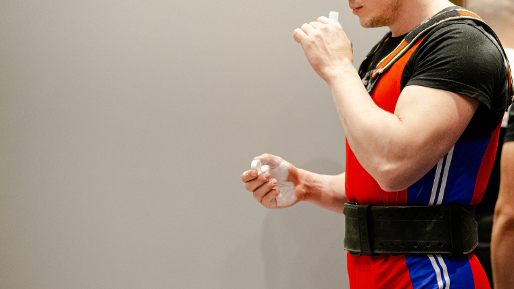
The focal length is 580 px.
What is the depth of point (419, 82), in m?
1.093
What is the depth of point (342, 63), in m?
1.201
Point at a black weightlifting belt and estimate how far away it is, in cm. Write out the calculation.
Location: (409, 230)
Endpoints: (344, 230), (477, 231)
Size in the image = √((477 − 344)² + (231 − 230)²) = 133 px
Actual size ≈ 27.0 cm
Distance from the camera = focal length × actual size ÷ size in the image = 580 × 27.0 ÷ 133 = 117.7 cm
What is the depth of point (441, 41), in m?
1.120
